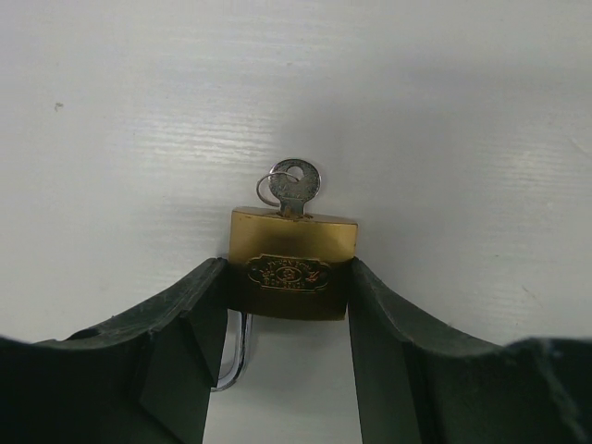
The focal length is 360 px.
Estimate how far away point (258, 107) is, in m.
0.14
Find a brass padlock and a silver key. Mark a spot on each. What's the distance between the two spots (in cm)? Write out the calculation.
Brass padlock: at (292, 268), depth ~ 13.3 cm
Silver key: at (296, 183), depth ~ 13.8 cm
Offset in the image plane ~ 3.2 cm
Depth offset = 13.8 - 13.3 = 0.5 cm
Straight-line distance = sqrt(offset in the image plane**2 + depth offset**2) = sqrt(3.2**2 + 0.5**2) = 3.2 cm
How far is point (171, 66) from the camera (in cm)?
14.0
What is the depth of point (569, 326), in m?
0.16
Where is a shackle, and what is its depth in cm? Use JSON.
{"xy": [236, 361], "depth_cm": 16.2}
